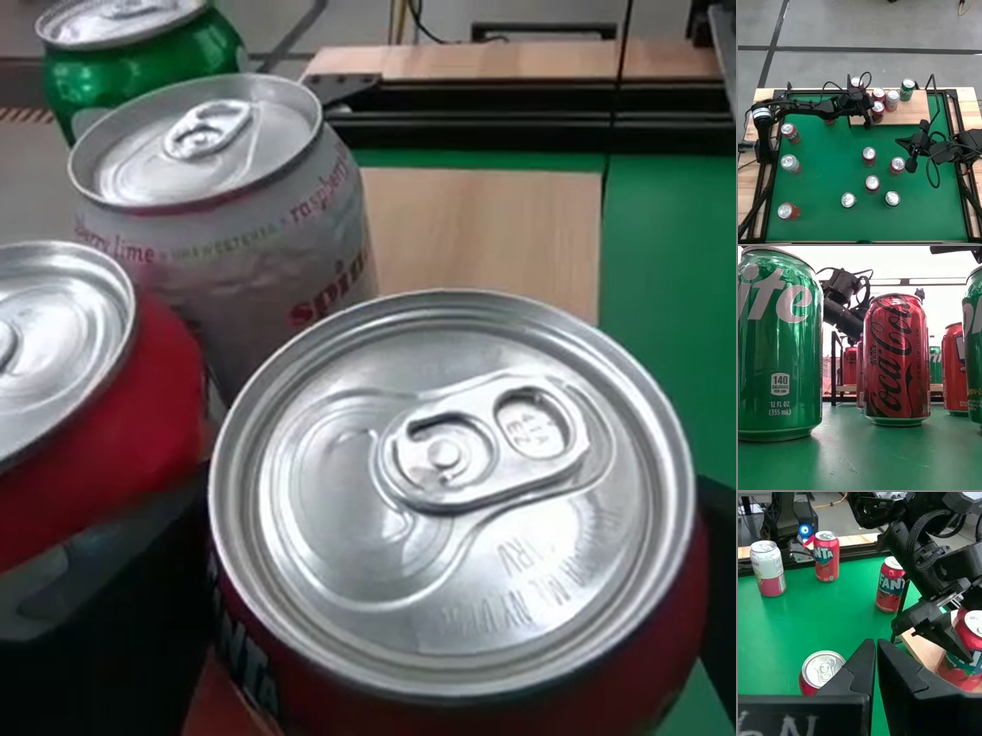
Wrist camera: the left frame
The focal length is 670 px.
[INFO] the pale can at (225, 216) offset left or right of the fingertips: 4.0 centimetres left
[INFO] forward gap from the fingertips along the approach axis to the pale can at (225, 216): 2.9 centimetres
[INFO] Wrist camera up/down from the gripper axis toward the pale can at (225, 216): Up
